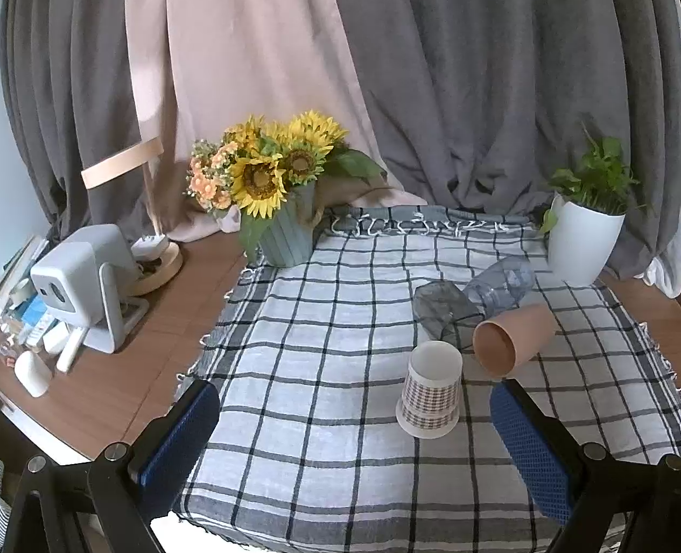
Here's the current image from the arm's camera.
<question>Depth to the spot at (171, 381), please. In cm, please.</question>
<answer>41.2 centimeters</answer>
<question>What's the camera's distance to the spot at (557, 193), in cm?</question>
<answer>45.0 centimeters</answer>
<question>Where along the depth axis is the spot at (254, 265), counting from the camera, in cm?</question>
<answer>63.3 centimeters</answer>
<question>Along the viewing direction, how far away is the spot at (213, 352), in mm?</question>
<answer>445 millimeters</answer>
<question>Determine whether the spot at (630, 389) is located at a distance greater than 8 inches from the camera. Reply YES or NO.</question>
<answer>YES</answer>
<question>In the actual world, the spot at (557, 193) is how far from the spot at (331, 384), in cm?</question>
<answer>46.4 centimeters</answer>
